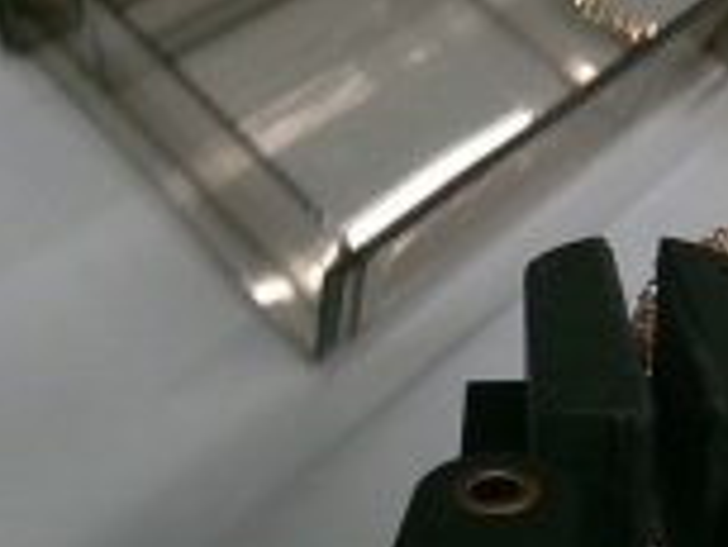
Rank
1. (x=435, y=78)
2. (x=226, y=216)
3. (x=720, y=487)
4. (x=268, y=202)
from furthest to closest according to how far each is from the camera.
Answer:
1. (x=435, y=78)
2. (x=226, y=216)
3. (x=268, y=202)
4. (x=720, y=487)

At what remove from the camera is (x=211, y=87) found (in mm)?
206

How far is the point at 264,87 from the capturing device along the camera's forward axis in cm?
20.7

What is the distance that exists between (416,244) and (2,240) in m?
0.072

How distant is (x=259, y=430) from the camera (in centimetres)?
17.2

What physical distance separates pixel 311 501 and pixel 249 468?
0.011 meters

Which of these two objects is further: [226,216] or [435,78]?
[435,78]

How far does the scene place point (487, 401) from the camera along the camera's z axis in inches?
3.51

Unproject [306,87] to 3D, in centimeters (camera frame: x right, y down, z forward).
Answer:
(-1.0, -3.6, 20.8)

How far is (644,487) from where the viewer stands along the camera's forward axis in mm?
75

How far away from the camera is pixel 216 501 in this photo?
0.546 ft

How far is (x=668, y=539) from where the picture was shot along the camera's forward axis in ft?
0.286

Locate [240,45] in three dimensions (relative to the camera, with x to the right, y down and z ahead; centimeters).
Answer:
(-2.4, -4.5, 21.2)

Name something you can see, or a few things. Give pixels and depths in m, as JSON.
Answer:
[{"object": "drawer", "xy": [249, 178], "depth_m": 0.164}]

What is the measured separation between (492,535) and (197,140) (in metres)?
0.120

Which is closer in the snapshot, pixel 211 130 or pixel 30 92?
pixel 211 130

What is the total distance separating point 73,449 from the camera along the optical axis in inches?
6.69

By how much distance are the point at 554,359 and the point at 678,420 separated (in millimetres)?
12
